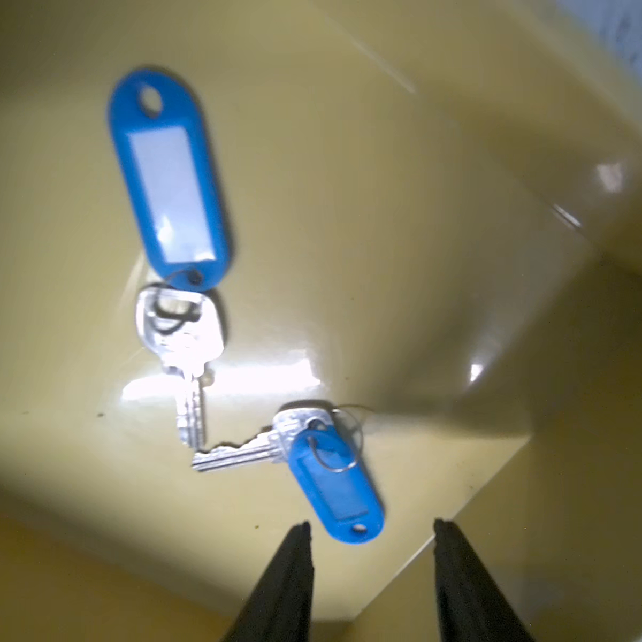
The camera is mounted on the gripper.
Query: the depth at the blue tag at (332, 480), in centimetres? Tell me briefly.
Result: Somewhere near 12.3 cm.
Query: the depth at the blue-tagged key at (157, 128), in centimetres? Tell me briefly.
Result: Somewhere near 8.6 cm.
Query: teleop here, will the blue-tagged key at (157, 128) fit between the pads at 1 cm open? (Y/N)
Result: N.
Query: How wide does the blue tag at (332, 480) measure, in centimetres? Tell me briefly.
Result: Somewhere near 2.2 cm.
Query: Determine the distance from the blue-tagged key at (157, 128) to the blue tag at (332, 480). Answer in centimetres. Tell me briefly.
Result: They're about 10.7 cm apart.
